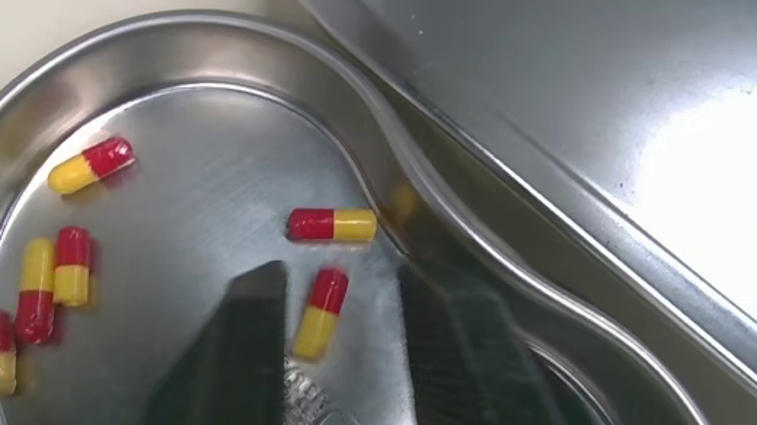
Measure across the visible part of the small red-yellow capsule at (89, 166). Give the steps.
Physical span ≈ 2.0 cm
Endpoints: (50, 186), (130, 146)
Span in pixels = √((130 − 50)² + (186 − 146)²) = 89 px
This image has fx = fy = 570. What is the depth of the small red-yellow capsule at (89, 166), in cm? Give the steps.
Distance = focal length × physical span / span in pixels = 570 × 2.0 / 89 = 12.8 cm
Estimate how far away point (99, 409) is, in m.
0.122
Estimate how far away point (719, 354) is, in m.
0.106
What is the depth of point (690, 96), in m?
0.148
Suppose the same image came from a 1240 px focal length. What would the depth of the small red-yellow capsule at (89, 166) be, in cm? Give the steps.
Distance = focal length × physical span / span in pixels = 1240 × 2.0 / 89 = 27.9 cm
